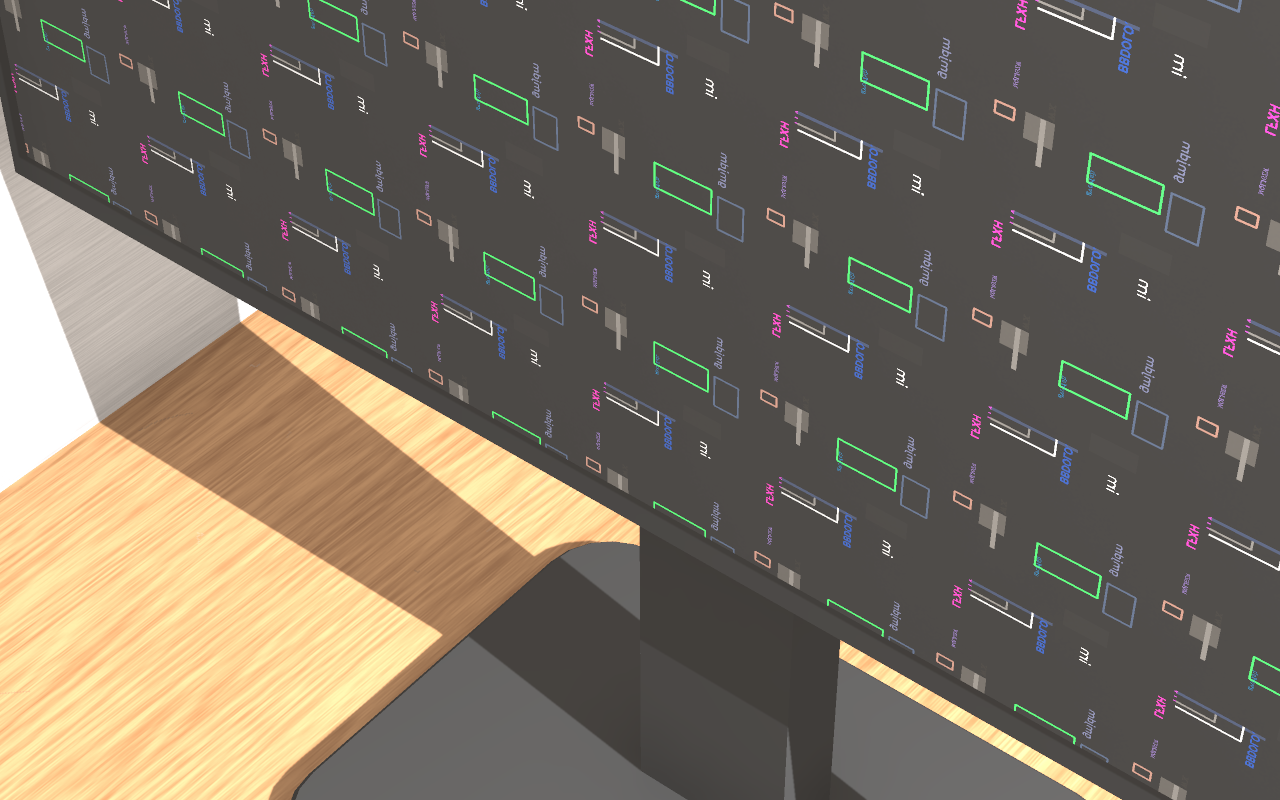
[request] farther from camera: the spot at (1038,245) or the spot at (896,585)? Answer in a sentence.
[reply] The spot at (896,585) sits farther back.
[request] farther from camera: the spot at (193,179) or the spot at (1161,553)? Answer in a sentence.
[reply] The spot at (193,179) sits farther back.
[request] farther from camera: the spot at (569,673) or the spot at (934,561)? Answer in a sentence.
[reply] The spot at (569,673) sits farther back.
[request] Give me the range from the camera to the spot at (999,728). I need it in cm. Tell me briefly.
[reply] Somewhere near 70.9 centimetres.
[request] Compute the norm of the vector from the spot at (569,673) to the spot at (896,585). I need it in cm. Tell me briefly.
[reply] Around 20.9 centimetres, point to point.
